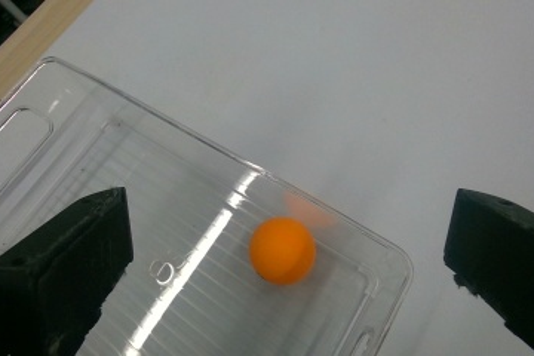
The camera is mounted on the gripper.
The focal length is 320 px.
Any idea how wide the small orange ball is, in centimetres? Just the number.
3.8
i need the depth for the small orange ball
(in centimetres) Just the number.
17.8
